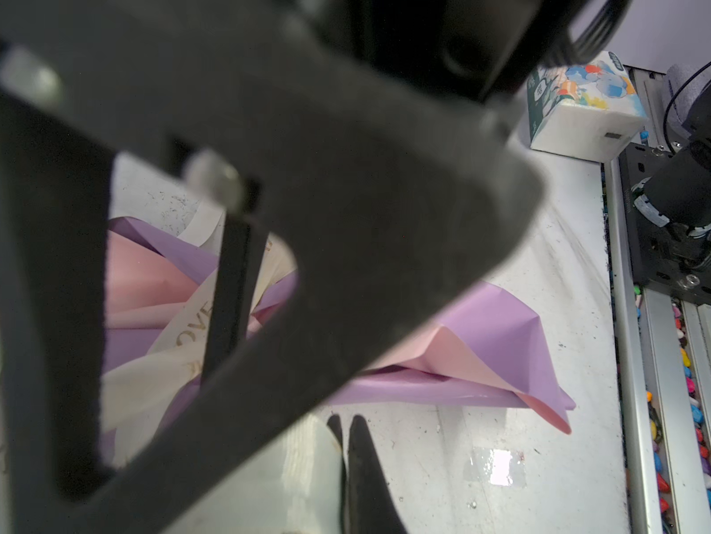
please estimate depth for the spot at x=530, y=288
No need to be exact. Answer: about 269 mm
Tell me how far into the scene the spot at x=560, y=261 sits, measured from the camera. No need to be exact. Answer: about 285 mm
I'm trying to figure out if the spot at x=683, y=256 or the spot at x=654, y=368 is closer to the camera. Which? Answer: the spot at x=654, y=368
